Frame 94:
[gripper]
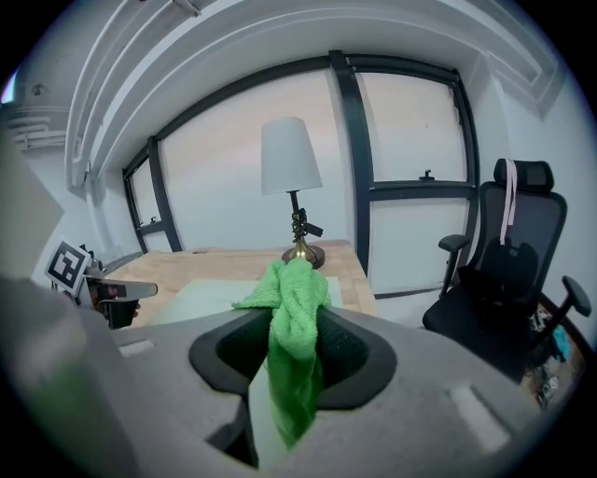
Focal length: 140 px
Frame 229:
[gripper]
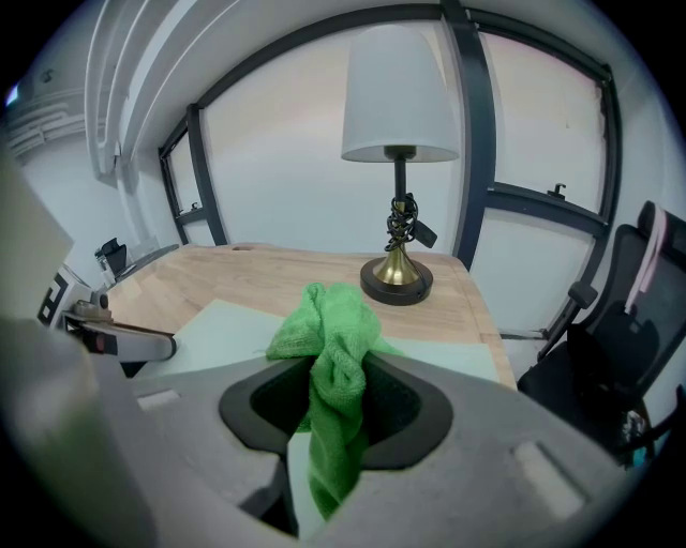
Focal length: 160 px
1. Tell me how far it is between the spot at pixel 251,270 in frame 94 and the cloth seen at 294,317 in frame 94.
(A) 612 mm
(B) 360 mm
(B) 360 mm
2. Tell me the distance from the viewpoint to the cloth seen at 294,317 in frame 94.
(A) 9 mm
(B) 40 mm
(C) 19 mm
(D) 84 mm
(D) 84 mm
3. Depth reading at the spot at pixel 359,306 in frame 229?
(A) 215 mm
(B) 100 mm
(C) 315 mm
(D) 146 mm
(B) 100 mm
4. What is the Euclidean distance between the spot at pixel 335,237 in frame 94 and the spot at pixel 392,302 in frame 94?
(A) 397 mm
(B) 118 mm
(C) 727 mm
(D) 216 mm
(C) 727 mm
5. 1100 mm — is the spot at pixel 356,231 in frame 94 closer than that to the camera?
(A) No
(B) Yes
(B) Yes
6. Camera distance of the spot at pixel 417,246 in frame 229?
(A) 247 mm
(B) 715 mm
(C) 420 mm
(B) 715 mm
